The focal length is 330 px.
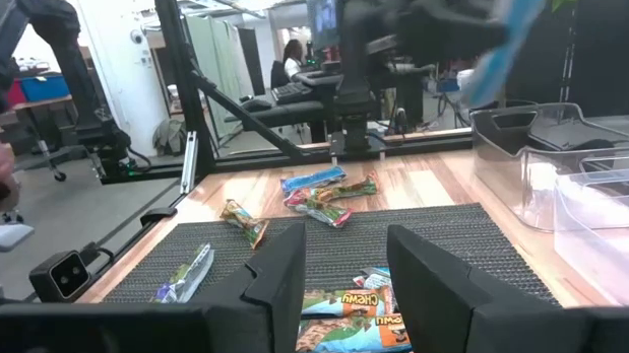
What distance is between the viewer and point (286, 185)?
645mm

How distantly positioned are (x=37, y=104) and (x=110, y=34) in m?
1.228

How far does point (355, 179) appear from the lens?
0.658 metres

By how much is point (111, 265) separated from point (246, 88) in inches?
188.21

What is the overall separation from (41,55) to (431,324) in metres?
4.758

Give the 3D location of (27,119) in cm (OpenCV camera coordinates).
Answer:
(-318.0, -63.8, 367.5)

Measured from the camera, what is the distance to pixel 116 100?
411.5 cm

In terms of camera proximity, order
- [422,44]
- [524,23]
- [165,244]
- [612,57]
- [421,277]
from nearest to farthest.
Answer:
[421,277] → [524,23] → [422,44] → [165,244] → [612,57]

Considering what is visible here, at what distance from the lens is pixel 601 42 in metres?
3.204

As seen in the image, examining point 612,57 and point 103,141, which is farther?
point 612,57

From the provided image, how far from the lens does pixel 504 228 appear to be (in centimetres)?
42.6

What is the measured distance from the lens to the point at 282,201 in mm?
599

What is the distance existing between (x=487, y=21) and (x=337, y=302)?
0.892 ft

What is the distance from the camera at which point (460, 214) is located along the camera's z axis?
474 mm

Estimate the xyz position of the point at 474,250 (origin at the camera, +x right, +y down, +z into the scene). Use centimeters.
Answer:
(19.1, 8.8, 39.2)

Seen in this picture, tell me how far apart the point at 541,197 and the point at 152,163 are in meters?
0.872

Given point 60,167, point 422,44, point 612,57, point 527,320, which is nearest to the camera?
point 527,320

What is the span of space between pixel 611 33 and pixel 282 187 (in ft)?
13.487

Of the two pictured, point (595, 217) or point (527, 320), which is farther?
point (595, 217)

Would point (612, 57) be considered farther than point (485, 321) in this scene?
Yes

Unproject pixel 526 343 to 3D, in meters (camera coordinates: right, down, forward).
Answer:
(0.030, 0.023, 0.045)

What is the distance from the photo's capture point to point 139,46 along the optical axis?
4.448 m

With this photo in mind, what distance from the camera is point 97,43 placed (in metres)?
3.865
